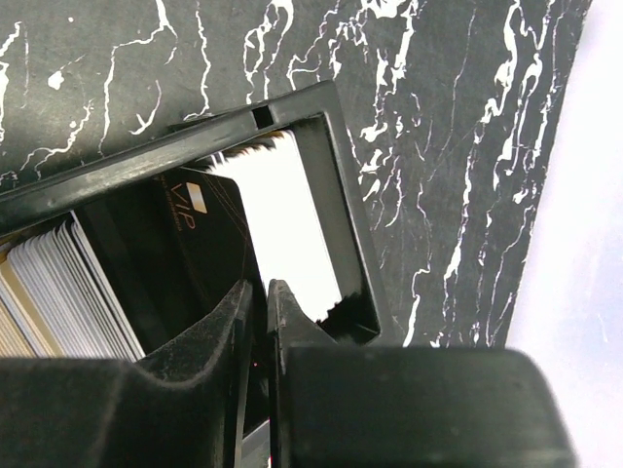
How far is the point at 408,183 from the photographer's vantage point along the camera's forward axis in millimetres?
304

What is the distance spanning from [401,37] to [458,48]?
5.9cm

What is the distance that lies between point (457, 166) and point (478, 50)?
88mm

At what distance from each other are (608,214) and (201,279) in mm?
392

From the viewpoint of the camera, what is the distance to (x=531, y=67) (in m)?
0.38

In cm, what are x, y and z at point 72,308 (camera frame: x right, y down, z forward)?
(-8.5, 2.7, 14.4)

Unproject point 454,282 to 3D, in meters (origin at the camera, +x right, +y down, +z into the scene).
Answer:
(0.116, 0.040, 0.354)

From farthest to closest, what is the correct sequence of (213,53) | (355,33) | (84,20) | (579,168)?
(579,168) → (355,33) → (213,53) → (84,20)

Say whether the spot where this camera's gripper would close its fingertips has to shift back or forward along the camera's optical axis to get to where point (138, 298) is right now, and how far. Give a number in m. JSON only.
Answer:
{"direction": "forward", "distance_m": 0.024}

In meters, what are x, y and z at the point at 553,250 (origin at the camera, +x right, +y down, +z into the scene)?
(0.235, 0.016, 0.427)

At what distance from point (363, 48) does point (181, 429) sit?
0.845ft

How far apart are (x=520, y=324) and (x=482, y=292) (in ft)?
0.27

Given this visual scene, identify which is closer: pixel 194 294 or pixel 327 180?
pixel 327 180

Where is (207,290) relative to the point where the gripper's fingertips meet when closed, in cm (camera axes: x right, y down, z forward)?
(-2.8, 0.6, 3.7)

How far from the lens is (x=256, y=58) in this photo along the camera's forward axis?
0.22m

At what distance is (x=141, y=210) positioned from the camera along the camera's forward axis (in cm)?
17.9

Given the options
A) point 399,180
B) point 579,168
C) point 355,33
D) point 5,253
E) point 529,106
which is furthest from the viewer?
point 579,168

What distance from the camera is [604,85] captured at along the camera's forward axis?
424mm

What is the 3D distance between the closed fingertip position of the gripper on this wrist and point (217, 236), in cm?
2.9

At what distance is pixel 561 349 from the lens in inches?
16.46

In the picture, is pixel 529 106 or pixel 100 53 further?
pixel 529 106

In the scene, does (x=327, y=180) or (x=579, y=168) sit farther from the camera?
(x=579, y=168)

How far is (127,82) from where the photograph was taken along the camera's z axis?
18.5cm

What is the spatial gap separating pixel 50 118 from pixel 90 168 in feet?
0.25

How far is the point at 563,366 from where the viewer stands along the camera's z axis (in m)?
0.41

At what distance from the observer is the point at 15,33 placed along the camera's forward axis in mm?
158

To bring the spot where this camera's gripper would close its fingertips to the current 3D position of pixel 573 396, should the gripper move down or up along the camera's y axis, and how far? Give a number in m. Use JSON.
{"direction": "down", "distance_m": 0.131}
